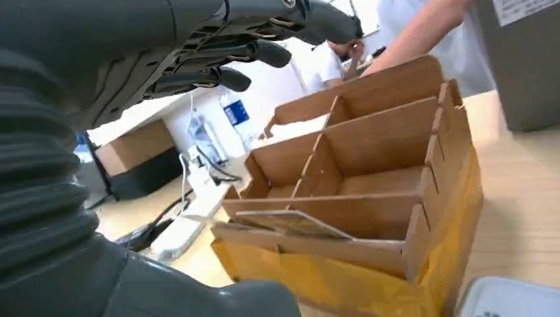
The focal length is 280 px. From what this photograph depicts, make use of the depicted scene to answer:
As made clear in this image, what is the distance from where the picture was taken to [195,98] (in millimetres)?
830

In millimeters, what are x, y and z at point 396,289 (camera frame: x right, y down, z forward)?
(59, 69, 149)

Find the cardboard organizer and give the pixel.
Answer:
(370, 177)

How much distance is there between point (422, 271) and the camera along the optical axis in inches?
5.70

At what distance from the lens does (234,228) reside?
9.29 inches

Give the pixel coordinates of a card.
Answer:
(291, 220)

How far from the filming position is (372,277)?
157mm

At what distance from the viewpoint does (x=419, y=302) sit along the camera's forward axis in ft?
0.473

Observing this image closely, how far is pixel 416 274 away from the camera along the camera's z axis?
5.50 inches

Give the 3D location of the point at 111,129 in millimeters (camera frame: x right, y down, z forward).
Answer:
(-540, -95, 876)

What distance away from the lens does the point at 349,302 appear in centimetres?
18.1

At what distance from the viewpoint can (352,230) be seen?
0.192m
